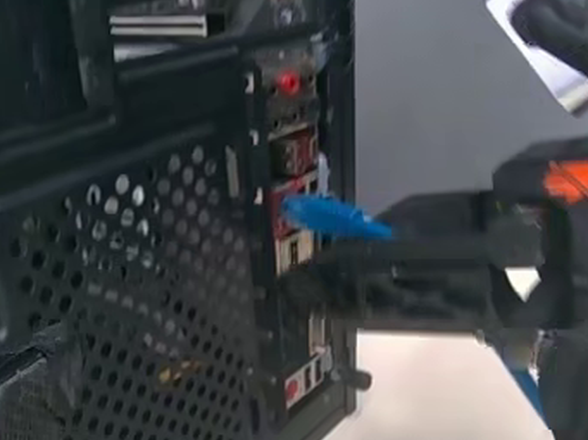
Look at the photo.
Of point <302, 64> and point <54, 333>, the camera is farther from point <302, 64>.
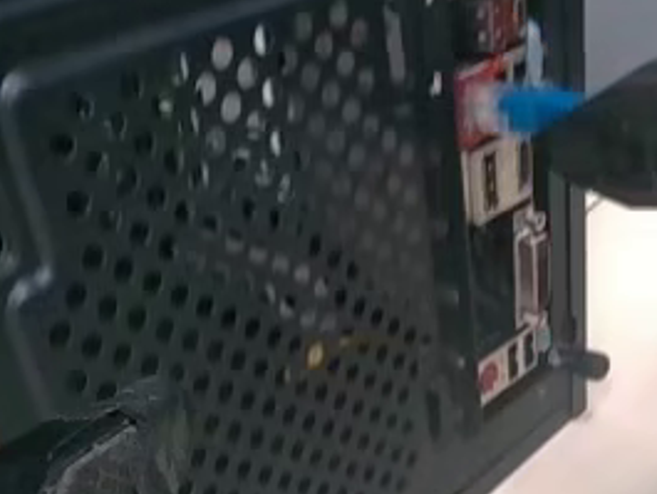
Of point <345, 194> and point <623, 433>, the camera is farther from point <623, 433>.
